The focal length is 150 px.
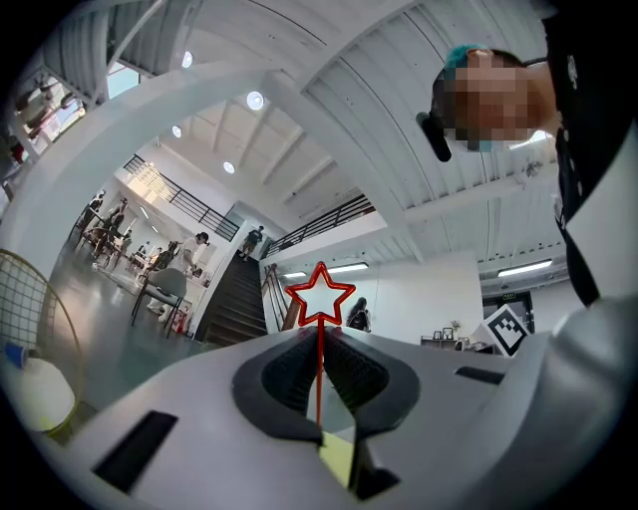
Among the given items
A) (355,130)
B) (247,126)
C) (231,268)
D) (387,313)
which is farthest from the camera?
(247,126)

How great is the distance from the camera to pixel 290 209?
751.5 cm

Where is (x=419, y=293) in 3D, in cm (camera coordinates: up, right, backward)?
(-68.2, 177.1, -232.4)

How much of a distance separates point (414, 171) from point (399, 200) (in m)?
0.458

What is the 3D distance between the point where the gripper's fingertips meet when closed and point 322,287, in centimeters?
419.1

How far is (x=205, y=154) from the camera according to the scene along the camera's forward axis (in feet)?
16.264

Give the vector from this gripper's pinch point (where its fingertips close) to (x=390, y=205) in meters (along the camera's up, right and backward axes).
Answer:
(0.685, 0.912, -1.666)

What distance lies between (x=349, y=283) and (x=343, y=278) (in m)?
0.270

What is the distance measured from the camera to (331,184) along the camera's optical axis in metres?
5.680

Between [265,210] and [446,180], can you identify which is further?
[265,210]

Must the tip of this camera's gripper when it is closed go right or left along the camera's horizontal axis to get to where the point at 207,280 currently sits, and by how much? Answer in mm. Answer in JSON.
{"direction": "left", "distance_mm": 1722}

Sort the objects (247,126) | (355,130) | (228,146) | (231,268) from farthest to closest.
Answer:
(228,146) > (247,126) > (231,268) > (355,130)

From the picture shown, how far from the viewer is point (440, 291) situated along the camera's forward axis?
6.775 ft

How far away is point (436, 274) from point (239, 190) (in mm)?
7414

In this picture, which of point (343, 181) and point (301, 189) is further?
point (301, 189)

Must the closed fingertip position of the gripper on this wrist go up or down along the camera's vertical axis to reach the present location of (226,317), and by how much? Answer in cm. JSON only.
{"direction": "down", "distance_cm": 106.1}

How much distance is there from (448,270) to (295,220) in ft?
22.085

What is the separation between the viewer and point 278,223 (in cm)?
696.6

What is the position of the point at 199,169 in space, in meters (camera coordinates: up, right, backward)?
(3.639, -5.067, -4.933)

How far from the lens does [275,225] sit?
706.7cm

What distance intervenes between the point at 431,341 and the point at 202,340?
10.729 ft

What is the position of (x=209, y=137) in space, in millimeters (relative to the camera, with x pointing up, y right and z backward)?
(4883, -4528, -4500)

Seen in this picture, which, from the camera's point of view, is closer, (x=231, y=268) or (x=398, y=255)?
(x=231, y=268)

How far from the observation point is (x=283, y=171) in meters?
5.787

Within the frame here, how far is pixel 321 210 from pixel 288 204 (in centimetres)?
191.6

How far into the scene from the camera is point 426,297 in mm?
2201

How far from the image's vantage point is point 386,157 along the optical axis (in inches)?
55.69
